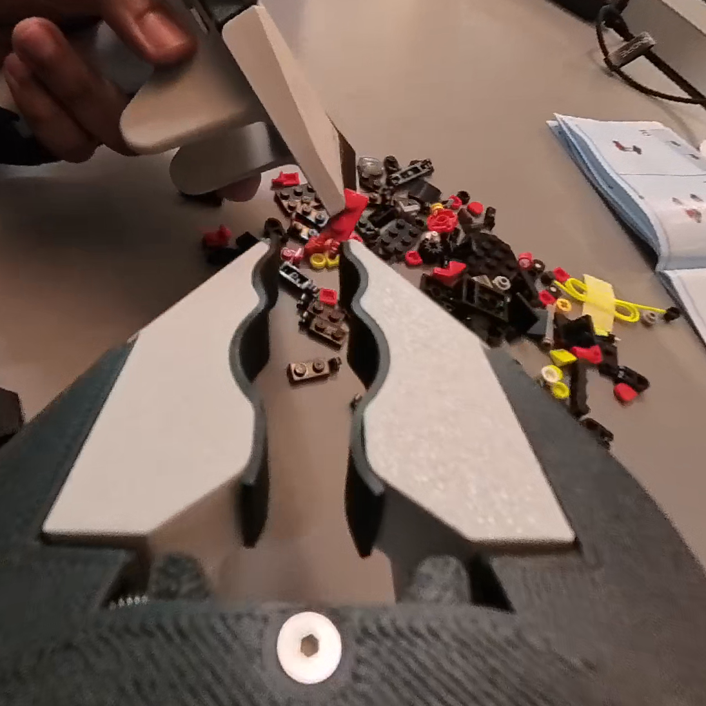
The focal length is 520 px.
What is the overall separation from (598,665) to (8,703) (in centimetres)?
5.4

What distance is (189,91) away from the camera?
0.15m

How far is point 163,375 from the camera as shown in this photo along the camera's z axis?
0.09 m

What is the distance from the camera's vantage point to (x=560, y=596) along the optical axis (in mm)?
64

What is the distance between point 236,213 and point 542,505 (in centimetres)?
21.6

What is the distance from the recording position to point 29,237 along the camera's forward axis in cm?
21.3

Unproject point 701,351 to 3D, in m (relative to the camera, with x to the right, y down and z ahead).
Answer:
(0.176, -0.004, 0.284)

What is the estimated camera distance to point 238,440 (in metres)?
0.08

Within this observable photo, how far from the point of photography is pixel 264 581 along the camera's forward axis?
179 millimetres

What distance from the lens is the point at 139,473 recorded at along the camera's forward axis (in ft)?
0.23

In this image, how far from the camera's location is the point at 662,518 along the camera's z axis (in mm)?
73

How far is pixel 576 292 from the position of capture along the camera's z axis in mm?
277

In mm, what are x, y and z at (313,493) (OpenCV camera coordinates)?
(-16, 50, 197)

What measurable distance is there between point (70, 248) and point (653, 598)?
23.1 cm

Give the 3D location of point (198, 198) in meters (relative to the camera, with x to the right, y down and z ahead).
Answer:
(-0.079, -0.078, 0.247)
